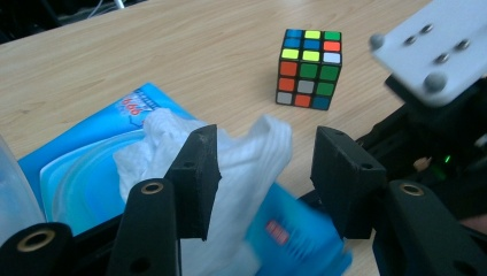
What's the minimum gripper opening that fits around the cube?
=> 5.3 centimetres
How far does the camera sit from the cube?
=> 22.4 centimetres
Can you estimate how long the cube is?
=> 7.6 centimetres
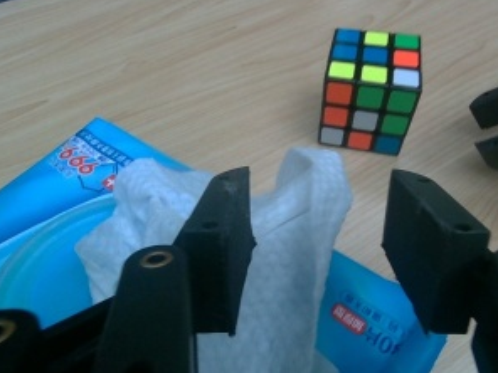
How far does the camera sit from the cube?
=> 21.2 centimetres
